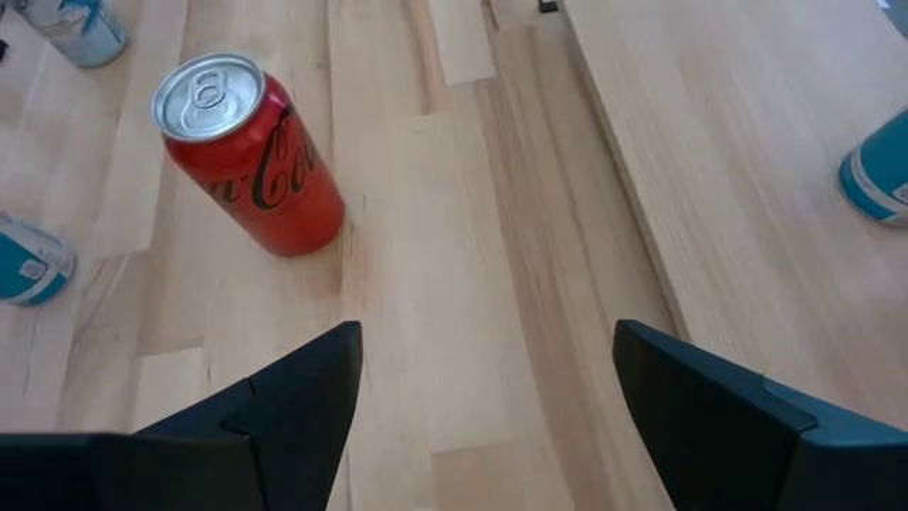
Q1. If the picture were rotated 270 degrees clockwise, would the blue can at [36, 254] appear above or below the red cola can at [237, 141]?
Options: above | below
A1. below

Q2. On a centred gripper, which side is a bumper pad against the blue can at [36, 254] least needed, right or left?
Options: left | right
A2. right

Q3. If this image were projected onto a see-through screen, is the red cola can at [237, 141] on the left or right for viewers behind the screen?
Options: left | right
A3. right

